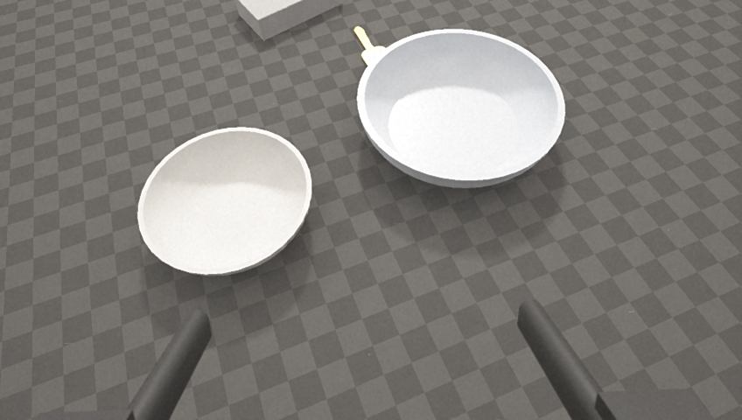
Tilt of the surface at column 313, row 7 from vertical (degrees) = 0
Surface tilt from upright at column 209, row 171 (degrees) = 50
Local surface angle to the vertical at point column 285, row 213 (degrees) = 64
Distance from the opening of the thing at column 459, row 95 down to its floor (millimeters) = 30
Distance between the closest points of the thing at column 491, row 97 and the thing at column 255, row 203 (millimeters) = 44
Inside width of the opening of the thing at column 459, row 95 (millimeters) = 130
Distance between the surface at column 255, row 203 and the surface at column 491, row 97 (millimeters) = 194
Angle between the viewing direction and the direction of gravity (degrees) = 30
